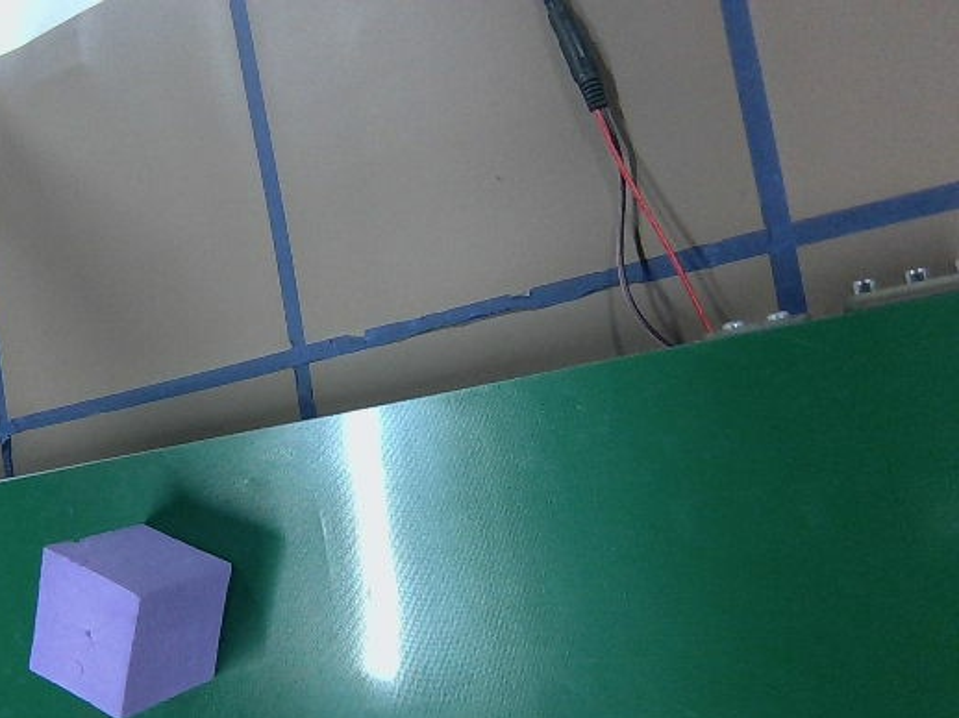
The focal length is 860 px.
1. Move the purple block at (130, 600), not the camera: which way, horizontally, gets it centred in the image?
right
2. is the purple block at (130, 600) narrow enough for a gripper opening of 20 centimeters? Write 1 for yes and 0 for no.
1
